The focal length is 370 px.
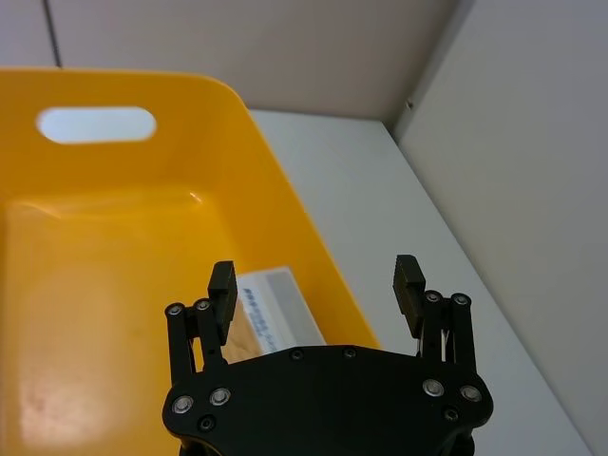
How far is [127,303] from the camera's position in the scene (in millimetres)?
282

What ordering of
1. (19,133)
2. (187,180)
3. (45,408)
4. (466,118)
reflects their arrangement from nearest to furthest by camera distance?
1. (45,408)
2. (19,133)
3. (187,180)
4. (466,118)

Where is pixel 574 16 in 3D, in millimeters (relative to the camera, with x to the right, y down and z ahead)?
(243, -190, 335)

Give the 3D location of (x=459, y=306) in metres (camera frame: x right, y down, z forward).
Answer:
(0.062, 0.032, 0.150)

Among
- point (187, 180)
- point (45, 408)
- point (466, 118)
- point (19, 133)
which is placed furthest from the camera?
point (466, 118)

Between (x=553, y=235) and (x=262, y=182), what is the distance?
11.38 inches

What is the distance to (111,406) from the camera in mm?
238

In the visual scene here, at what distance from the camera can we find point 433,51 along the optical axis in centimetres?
48.8

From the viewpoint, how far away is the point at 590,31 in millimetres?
324

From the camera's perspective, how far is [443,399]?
0.350ft

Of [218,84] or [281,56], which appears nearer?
[218,84]

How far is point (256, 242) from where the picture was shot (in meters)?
0.310

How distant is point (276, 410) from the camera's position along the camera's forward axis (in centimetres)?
10.3

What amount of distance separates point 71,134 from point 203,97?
0.515ft

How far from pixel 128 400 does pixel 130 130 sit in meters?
0.271

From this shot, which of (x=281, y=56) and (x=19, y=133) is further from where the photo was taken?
(x=281, y=56)

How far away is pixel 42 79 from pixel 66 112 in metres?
0.157

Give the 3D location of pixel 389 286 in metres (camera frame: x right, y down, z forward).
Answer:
(0.084, 0.060, 0.377)

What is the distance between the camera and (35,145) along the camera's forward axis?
28.4 cm

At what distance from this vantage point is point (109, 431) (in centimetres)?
22.9

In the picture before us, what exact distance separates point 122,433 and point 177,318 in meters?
0.141

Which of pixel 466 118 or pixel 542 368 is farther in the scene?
pixel 466 118

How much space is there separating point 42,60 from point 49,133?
0.308 ft
